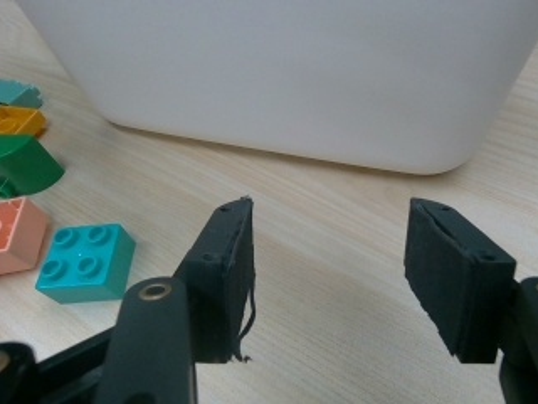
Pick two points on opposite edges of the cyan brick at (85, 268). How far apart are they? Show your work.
Real size ≈ 3.5 cm
Edges: (85, 226), (85, 300)
Size in pixels = 300 - 226 = 74 px
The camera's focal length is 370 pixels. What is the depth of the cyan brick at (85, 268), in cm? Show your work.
Depth = focal length × real size / size in pixels = 370 × 3.5 / 74 = 17.5 cm
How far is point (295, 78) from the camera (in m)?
0.159
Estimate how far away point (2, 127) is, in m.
0.240
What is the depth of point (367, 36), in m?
0.122
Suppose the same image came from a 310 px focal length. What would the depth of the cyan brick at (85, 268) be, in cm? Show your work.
Depth = focal length × real size / size in pixels = 310 × 3.5 / 74 = 14.7 cm
